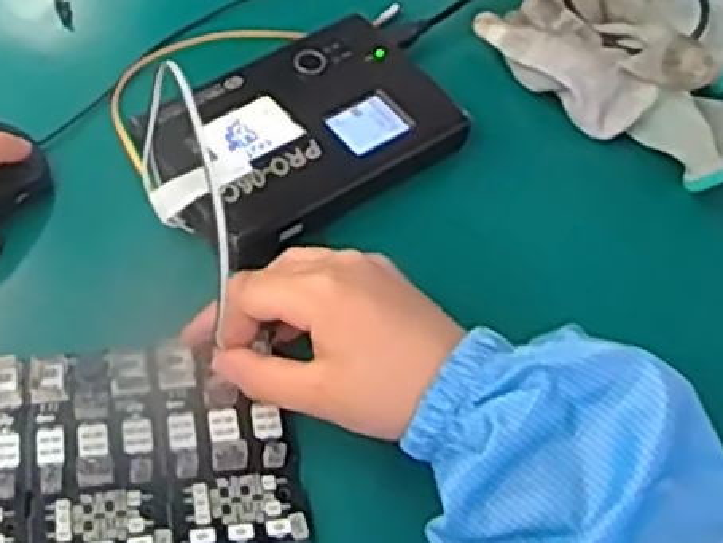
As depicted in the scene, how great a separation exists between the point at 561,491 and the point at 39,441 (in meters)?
0.213

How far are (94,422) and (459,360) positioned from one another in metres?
0.161

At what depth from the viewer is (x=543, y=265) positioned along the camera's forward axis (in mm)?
619

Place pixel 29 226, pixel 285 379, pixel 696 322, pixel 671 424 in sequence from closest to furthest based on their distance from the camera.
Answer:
pixel 671 424, pixel 285 379, pixel 29 226, pixel 696 322

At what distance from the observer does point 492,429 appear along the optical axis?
0.388 metres

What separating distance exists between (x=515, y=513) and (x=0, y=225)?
0.900 feet

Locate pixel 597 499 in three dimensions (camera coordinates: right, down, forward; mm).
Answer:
(84, 81, 390)

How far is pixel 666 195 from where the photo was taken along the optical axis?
0.587 meters

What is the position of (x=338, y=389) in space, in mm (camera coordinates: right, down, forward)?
(-10, 47, 415)

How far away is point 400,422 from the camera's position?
41.1cm

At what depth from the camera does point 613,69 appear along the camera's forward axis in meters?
0.570

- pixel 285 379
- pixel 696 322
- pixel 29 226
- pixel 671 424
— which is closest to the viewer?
pixel 671 424

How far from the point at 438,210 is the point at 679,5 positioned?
0.605 feet

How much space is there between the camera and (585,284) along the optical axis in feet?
2.011

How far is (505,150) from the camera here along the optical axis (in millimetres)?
610

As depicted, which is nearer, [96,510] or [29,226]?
[96,510]

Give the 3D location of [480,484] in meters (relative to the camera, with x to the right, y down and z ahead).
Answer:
(0.043, 0.078, 0.394)

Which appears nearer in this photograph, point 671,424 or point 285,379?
point 671,424

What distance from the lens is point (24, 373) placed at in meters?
0.443

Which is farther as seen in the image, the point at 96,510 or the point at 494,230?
the point at 494,230

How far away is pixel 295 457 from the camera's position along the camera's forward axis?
448 mm

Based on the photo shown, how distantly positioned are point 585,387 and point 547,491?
0.134 feet

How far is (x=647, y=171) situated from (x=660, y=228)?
0.033 m
